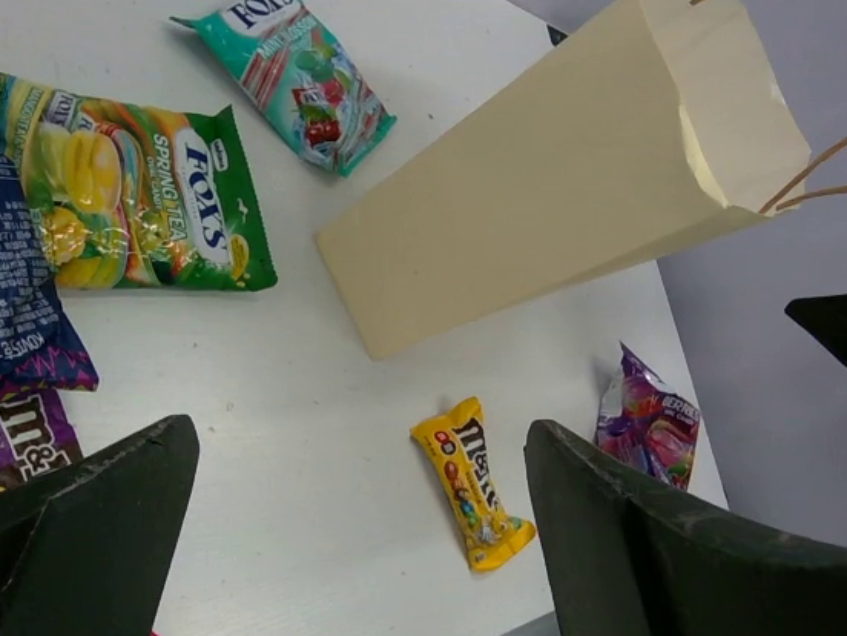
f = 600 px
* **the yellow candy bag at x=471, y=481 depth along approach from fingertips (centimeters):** 14.4
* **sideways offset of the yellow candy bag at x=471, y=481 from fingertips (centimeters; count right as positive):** 7.5
